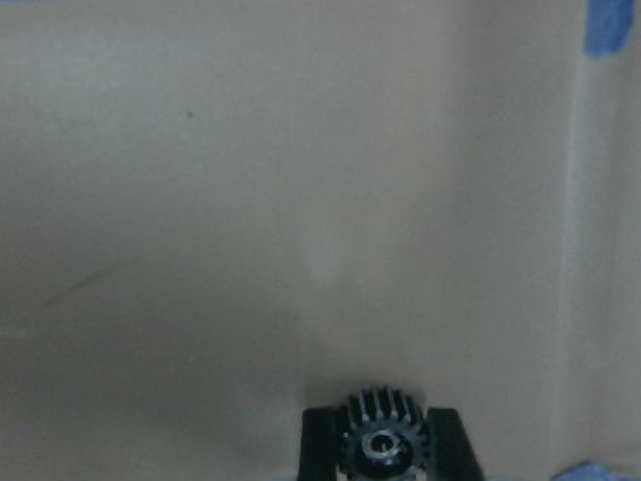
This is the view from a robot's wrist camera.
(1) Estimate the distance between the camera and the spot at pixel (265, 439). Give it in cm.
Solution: 16.0
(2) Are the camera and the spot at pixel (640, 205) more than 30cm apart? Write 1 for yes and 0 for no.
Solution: 0
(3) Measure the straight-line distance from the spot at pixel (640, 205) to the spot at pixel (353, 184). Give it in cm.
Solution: 6.5
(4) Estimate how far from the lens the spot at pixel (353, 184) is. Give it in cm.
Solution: 14.0
